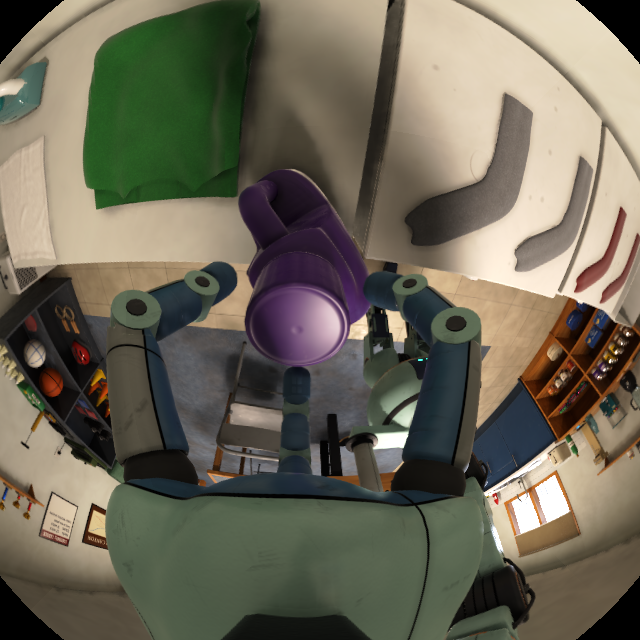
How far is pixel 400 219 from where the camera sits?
0.376 meters

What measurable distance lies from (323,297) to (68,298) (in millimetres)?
2261

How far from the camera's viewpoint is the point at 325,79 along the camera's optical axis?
0.234 metres

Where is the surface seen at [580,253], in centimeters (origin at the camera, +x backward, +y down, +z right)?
(-39.4, -18.6, 73.0)

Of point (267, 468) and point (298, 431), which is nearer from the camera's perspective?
point (298, 431)

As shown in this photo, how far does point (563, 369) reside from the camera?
1.555 m

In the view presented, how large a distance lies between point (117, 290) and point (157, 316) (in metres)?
1.854

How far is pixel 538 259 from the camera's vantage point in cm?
40.4

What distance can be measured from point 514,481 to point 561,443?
112.3 cm

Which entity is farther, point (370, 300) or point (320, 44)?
point (320, 44)

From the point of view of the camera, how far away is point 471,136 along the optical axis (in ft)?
0.924

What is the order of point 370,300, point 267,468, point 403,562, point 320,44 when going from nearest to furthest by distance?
point 403,562 → point 370,300 → point 320,44 → point 267,468

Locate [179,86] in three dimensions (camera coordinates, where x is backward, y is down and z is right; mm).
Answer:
(-201, -341, -205)

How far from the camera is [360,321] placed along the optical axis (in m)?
1.546

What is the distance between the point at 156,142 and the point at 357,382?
1890 millimetres

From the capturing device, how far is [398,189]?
1.137 feet

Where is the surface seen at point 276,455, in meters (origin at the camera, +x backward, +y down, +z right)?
(-2.659, 1.644, -0.528)

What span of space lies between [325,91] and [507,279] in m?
0.520

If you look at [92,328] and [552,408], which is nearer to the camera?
[92,328]

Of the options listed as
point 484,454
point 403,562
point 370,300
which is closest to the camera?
point 403,562

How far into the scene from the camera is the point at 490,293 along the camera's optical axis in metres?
1.456

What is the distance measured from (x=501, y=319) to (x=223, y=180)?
2057mm

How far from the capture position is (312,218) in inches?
7.66
